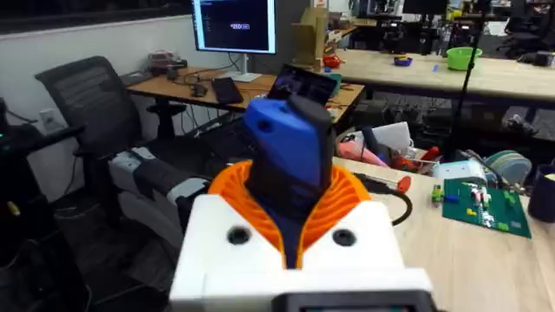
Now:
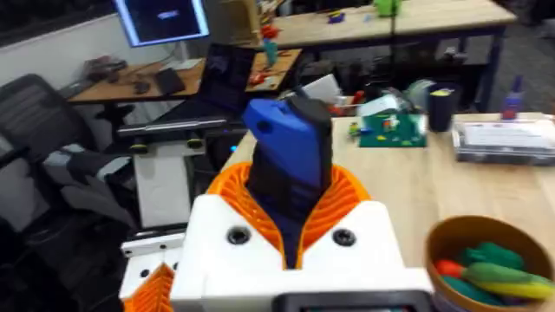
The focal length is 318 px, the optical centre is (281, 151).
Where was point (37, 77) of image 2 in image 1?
[105, 60]
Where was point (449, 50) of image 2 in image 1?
[515, 118]
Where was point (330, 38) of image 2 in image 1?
[394, 81]
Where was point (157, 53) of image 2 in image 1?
[219, 60]
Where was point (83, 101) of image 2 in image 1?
[141, 92]
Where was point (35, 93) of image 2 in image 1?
[99, 75]
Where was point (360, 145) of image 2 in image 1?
[443, 214]
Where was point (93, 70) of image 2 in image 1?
[154, 64]
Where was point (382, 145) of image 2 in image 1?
[472, 221]
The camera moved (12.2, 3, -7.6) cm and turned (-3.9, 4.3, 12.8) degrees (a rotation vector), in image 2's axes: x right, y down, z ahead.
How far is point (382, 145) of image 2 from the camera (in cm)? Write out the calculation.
In image 1: (472, 221)
Lens distortion: small
Corrected for the turn = (472, 221) rotated by (3.9, -4.3, -12.8) degrees = (447, 157)
Shift in x = 447 - 382 = 65 px
Pixels from centre = 447 - 281 = 166 px
Depth = (focal length · move right - pixels from centre · move ahead) / shift = (318 · 12.2 - 166 · (-7.6)) / 65 = (3879.6 - (-1261.6)) / 65 = 5141.2 / 65 = 79.1 cm
